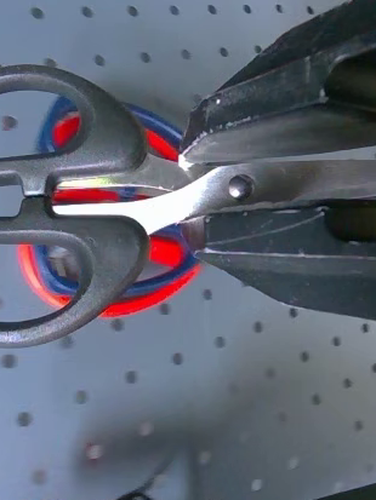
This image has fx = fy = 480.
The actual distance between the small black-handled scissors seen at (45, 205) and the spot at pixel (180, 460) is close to 16.4cm.
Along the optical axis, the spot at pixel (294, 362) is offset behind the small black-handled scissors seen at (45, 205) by 16.3cm.
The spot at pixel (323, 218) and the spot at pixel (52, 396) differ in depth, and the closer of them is the spot at pixel (323, 218).
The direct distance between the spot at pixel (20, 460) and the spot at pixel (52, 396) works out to 2.7cm.
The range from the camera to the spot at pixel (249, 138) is 8.3cm.
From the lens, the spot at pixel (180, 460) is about 22.1cm away.
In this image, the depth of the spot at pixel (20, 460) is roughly 18.7cm.
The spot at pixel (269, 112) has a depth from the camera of 7.2cm.
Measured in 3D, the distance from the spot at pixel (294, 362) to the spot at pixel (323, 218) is 21.0cm.
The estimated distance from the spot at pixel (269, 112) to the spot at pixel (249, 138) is 1.1cm.
